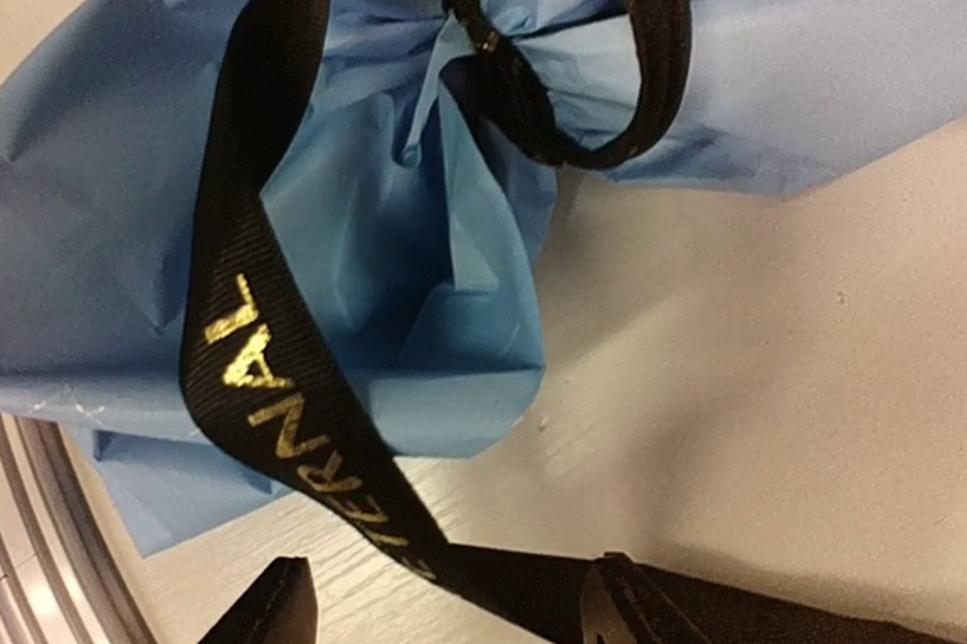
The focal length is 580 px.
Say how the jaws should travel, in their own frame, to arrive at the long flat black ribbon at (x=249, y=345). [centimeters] 3.0 centimeters to the left, 4.6 centimeters up and 0.5 centimeters forward from the fingertips.
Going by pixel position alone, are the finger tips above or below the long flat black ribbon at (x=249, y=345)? In the image, the finger tips are below the long flat black ribbon at (x=249, y=345).
